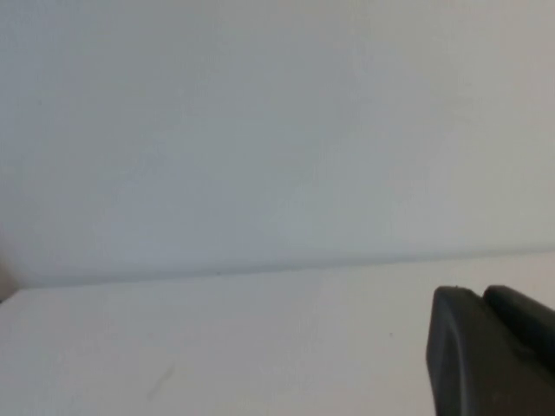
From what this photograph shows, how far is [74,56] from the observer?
62.0 centimetres

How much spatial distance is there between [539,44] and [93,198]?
0.573 metres

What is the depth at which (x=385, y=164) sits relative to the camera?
65.4 centimetres

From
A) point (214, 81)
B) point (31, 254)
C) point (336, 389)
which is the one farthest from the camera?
point (31, 254)

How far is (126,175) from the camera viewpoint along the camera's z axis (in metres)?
0.694

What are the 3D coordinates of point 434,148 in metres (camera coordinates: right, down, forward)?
(0.194, -0.086, 0.639)

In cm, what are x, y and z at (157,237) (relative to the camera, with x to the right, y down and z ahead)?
(-16.5, 2.6, 74.1)

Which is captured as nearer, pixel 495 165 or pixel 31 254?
pixel 495 165

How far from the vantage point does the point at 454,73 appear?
592 millimetres

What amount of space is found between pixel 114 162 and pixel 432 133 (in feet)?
1.316

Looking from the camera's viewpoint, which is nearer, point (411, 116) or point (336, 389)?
point (336, 389)

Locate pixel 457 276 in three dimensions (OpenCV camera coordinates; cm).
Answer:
(24.4, 7.5, 70.5)

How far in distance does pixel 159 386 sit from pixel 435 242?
0.399m

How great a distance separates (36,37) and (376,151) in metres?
0.420

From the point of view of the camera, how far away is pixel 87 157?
2.249 feet

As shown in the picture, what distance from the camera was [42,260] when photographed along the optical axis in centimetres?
77.7

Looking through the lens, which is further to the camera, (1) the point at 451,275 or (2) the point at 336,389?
(1) the point at 451,275

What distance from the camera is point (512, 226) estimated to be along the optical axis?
0.687 m

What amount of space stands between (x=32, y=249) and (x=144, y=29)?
0.372 meters

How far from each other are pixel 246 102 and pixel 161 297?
30.2 cm

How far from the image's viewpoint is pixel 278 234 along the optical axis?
0.720 metres

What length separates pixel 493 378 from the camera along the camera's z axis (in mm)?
73

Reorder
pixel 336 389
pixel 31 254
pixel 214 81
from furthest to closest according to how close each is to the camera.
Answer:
pixel 31 254
pixel 214 81
pixel 336 389
